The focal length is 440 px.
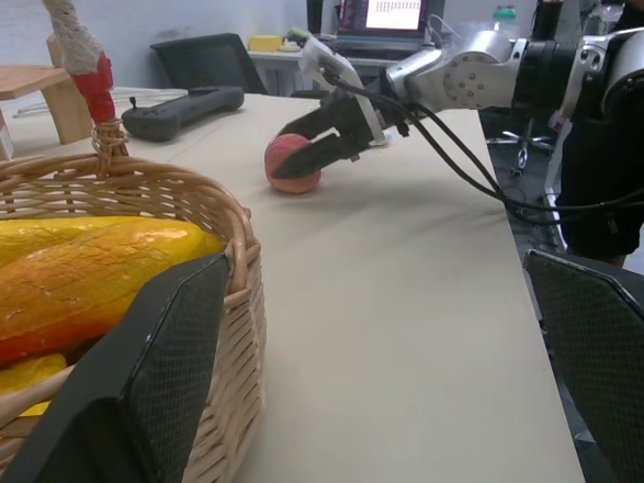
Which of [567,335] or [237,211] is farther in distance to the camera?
[237,211]

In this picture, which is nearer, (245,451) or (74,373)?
(74,373)

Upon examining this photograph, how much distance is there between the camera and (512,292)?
326mm

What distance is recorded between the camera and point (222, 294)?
9.8 cm

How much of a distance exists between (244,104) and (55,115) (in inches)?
12.42

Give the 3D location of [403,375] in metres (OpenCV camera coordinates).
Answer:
(0.047, 0.079, 0.254)

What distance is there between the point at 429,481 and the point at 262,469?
77mm

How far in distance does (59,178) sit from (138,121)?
0.382 metres

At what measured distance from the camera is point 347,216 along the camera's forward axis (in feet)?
1.365

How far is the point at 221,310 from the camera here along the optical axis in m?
0.097

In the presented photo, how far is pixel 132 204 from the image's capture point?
10.66 inches

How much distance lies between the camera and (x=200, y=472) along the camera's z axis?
0.162 metres

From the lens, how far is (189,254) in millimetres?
202

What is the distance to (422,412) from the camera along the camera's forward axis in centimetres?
23.3

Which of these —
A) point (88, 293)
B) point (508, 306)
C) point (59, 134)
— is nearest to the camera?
point (88, 293)

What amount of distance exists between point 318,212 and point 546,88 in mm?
225

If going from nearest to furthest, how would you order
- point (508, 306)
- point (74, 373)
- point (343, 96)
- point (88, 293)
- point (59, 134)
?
1. point (74, 373)
2. point (88, 293)
3. point (508, 306)
4. point (343, 96)
5. point (59, 134)

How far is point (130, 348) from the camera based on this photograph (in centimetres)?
6.3

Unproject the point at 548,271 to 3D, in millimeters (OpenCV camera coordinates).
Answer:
(49, 7, 92)

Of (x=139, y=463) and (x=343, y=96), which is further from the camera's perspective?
(x=343, y=96)

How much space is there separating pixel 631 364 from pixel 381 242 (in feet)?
1.022

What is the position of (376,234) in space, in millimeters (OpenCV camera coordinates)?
(49, -6, 389)

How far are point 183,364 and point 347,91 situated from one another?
0.365 m
